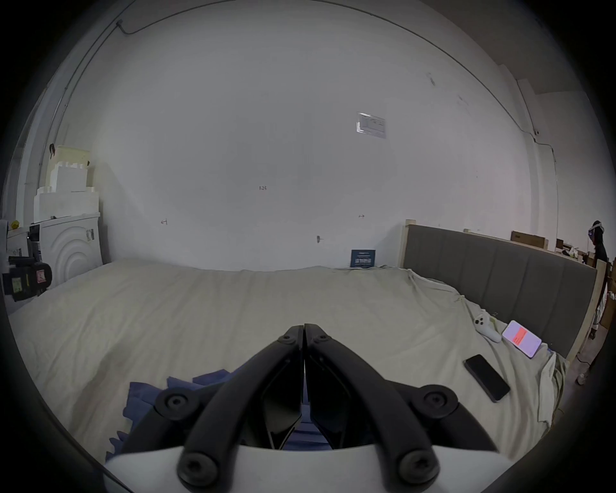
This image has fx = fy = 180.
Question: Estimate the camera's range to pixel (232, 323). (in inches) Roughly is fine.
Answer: 19 in

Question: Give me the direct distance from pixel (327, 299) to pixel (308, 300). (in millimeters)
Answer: 71 mm

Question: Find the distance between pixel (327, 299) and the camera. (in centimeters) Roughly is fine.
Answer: 67 cm

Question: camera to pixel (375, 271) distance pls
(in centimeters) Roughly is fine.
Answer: 101 cm

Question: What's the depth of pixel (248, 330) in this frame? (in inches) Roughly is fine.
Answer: 18 in

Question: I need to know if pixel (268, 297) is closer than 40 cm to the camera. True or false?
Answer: false

